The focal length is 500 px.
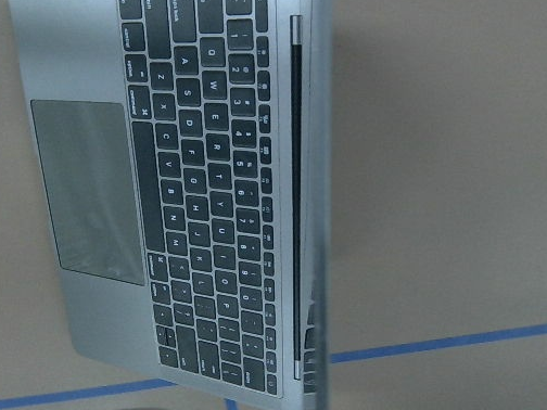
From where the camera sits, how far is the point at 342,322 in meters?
0.454

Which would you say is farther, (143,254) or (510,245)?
(510,245)

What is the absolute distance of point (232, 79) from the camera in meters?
0.290

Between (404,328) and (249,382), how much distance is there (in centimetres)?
16.0

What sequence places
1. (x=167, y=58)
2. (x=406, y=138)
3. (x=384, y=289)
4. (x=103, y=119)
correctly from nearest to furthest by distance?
(x=167, y=58) → (x=103, y=119) → (x=406, y=138) → (x=384, y=289)

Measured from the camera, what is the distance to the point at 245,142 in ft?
0.986

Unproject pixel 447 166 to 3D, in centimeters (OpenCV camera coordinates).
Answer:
(14.2, -3.1, 40.8)

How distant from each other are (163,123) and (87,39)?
0.250ft

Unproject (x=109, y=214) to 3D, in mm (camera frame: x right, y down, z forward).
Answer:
(-121, 7, 374)

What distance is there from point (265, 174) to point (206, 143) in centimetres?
4.2

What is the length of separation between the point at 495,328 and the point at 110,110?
37.2cm

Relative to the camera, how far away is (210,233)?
0.336 meters

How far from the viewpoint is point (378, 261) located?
435 millimetres

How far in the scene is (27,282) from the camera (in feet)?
1.427

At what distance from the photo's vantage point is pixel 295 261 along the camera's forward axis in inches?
12.62

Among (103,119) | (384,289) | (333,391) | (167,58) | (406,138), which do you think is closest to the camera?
(167,58)

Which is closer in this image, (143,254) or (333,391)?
(143,254)

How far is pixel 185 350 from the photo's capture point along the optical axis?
1.282 feet

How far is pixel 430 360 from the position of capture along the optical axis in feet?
1.521

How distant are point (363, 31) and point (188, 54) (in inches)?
5.89

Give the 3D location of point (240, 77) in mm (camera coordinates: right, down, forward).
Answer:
(-19, -73, 288)

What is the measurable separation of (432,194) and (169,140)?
22.1 cm

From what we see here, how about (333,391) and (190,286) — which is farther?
(333,391)
